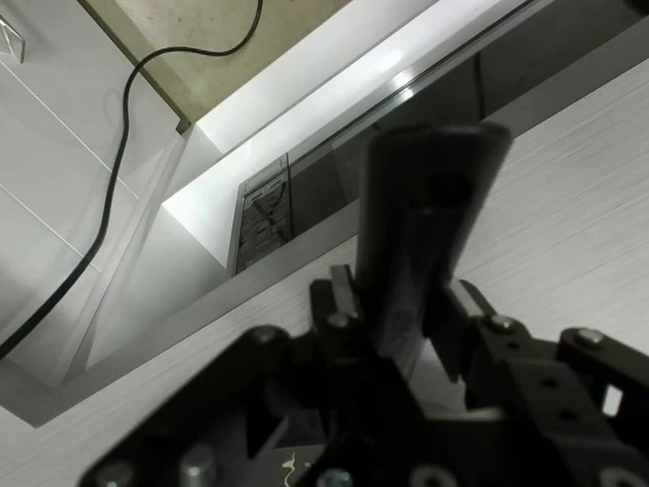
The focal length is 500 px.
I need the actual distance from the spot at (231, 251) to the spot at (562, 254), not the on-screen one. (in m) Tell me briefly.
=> Around 0.355 meters.
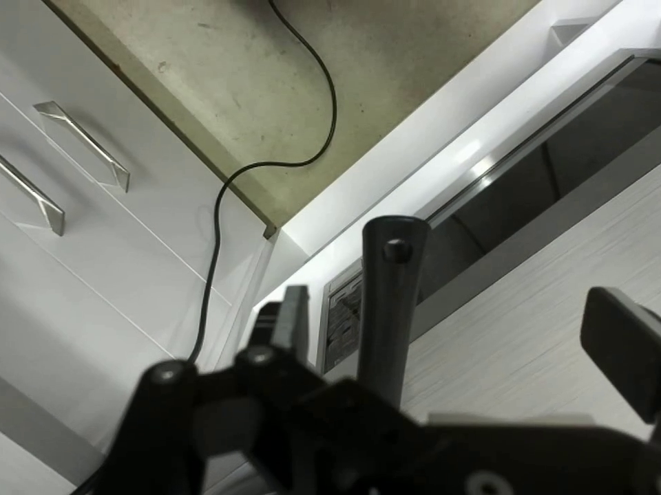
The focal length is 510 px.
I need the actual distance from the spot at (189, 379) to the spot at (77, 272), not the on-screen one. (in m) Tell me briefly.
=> Around 0.577 meters.
